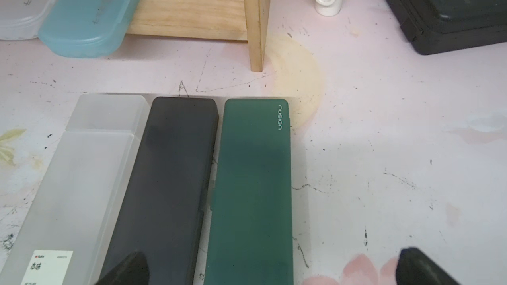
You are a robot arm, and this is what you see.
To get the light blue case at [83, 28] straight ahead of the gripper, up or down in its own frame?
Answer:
up
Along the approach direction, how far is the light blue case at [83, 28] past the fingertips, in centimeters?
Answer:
around 19.9 centimeters
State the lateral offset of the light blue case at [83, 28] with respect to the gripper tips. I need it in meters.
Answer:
left: 0.181 meters
